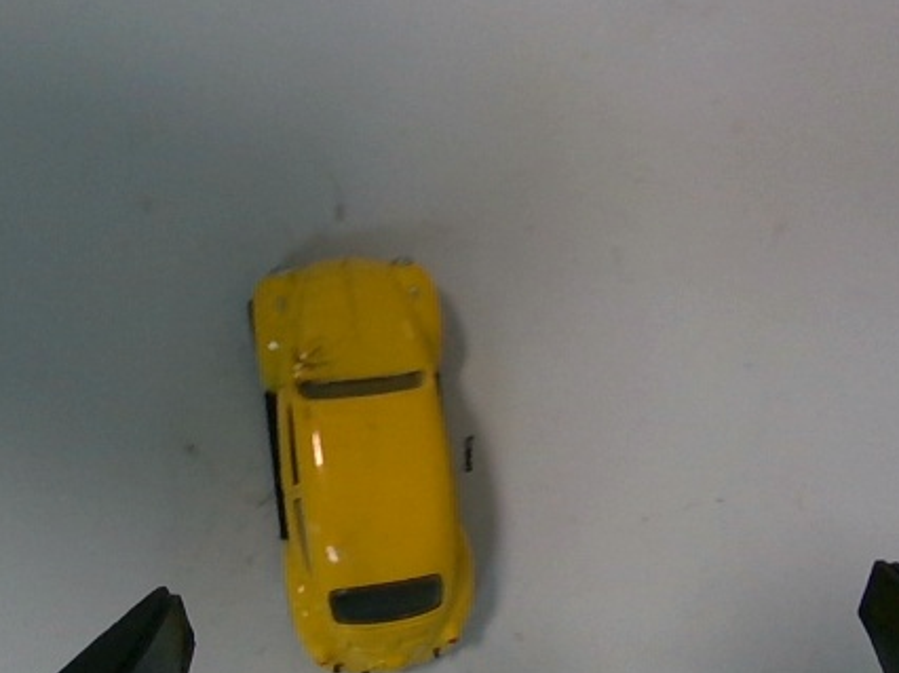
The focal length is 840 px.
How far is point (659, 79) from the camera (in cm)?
27.1
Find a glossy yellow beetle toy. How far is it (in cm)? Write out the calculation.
Pixel: (345, 328)
Edges: (338, 261), (392, 669)
Span in the image = sqrt((392 - 338)^2 + (669 - 261)^2) = 412 px
Physical span ≈ 9.9 cm
Depth = focal length * physical span / span in the image = 840 * 9.9 / 412 = 20.2 cm
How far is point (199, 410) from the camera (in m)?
0.23
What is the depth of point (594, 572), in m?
0.24
